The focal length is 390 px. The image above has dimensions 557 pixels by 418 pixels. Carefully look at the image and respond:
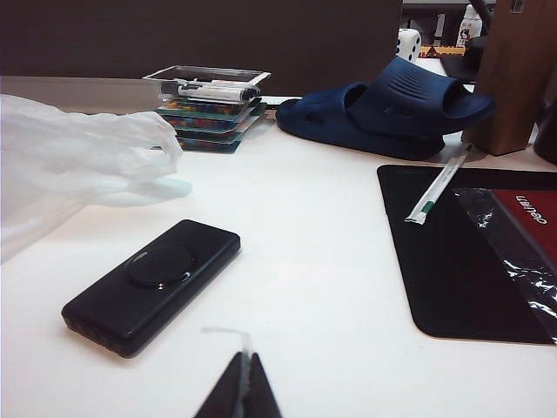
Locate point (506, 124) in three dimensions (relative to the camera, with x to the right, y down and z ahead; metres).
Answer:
(0.306, -0.115, 0.545)

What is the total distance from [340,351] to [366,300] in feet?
0.18

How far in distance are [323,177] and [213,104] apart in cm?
21.8

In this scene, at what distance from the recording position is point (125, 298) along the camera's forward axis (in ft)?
0.97

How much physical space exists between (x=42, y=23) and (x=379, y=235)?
73.1cm

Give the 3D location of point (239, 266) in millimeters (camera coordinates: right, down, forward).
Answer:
(-39, 52, 353)

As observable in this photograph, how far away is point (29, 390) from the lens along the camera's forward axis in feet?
0.82

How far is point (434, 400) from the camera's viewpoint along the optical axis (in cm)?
24.2

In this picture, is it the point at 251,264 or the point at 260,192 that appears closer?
the point at 251,264

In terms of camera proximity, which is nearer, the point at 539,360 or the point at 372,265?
the point at 539,360

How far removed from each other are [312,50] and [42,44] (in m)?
0.51

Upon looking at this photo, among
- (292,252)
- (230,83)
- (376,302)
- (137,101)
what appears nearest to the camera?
(376,302)

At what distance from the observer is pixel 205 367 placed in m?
0.26

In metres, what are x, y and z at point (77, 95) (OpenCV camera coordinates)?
(-0.390, -0.213, 0.755)

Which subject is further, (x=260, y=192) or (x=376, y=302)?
(x=260, y=192)

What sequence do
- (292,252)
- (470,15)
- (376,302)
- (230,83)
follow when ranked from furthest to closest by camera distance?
(470,15)
(230,83)
(292,252)
(376,302)

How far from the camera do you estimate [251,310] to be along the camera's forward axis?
307 millimetres

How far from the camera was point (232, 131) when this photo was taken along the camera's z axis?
1.946 ft

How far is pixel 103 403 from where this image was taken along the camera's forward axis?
24.1 cm

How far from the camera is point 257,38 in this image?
0.70 metres

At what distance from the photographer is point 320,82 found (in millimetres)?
724

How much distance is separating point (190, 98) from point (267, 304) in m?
0.41

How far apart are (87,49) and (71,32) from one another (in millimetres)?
37
